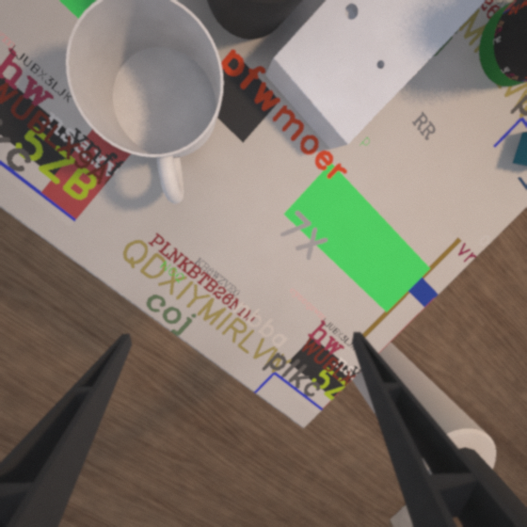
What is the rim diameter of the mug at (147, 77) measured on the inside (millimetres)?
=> 80 mm
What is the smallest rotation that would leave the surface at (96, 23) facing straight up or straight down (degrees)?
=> 87°
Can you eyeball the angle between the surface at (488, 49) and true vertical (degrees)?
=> 0°
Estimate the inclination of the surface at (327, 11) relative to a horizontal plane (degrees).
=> 0°
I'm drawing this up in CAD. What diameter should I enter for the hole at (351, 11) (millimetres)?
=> 9 mm
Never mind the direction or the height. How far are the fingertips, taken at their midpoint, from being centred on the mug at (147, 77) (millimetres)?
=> 119 mm
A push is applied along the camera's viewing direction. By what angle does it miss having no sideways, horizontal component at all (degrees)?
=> 16°
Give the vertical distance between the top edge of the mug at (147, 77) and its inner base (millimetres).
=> 65 mm
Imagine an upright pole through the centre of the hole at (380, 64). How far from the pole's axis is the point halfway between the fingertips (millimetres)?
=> 170 mm
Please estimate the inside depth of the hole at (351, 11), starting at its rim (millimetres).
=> 6 mm
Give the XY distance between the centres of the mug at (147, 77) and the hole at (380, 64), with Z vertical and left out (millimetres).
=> 152 mm
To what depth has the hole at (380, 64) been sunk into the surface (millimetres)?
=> 5 mm
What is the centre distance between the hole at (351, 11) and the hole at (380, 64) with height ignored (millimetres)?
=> 38 mm
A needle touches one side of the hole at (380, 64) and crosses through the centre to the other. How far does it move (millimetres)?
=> 5 mm
